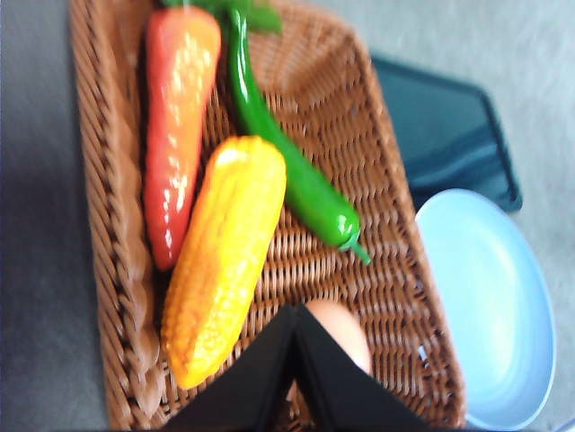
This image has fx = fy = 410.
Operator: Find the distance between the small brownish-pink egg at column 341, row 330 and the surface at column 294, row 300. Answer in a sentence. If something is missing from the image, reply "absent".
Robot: The distance from the small brownish-pink egg at column 341, row 330 to the surface at column 294, row 300 is 4cm.
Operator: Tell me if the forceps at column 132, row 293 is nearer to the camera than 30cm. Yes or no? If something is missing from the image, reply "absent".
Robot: absent
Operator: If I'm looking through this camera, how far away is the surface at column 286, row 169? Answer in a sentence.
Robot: The camera depth at the surface at column 286, row 169 is 24cm.
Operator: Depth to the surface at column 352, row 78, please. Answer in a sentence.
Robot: Judging by eye, the surface at column 352, row 78 is 30cm from the camera.
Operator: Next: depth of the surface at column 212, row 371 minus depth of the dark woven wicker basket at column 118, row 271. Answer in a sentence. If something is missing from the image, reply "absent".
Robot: Measured from the camera, the surface at column 212, row 371 sits behind the dark woven wicker basket at column 118, row 271 by 3cm.
